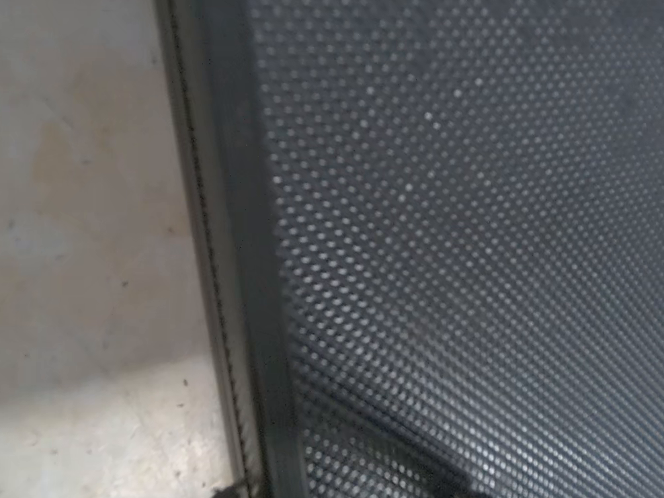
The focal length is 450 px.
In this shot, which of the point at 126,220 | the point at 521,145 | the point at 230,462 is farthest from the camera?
the point at 230,462

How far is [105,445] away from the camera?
119 millimetres

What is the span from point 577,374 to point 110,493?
0.407 feet

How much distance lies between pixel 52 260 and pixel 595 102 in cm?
12.6

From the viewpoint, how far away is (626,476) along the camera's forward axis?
0.408ft

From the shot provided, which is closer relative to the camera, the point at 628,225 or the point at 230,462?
the point at 628,225

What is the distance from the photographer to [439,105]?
0.263ft

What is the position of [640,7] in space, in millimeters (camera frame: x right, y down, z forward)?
(65, -48, 94)

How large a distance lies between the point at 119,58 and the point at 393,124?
0.223ft

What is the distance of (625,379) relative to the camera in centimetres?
11.7

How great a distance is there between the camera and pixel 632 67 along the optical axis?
0.097 metres

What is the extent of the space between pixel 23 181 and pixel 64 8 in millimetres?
37

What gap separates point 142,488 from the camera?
0.408 ft

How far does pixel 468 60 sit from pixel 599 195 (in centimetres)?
4.6

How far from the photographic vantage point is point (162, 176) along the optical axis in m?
0.112

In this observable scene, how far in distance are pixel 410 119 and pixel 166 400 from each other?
9.5 cm

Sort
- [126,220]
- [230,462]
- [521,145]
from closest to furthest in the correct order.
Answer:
[521,145], [126,220], [230,462]

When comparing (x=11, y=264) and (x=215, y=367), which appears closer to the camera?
(x=11, y=264)

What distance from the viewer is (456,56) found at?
79 mm

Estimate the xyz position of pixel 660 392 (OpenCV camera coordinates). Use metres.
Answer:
(0.089, 0.036, 0.123)

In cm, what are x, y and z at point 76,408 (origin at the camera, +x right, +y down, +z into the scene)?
(-6.4, 3.8, 11.4)

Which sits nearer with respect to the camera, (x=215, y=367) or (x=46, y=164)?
(x=46, y=164)

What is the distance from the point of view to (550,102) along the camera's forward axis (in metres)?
0.090
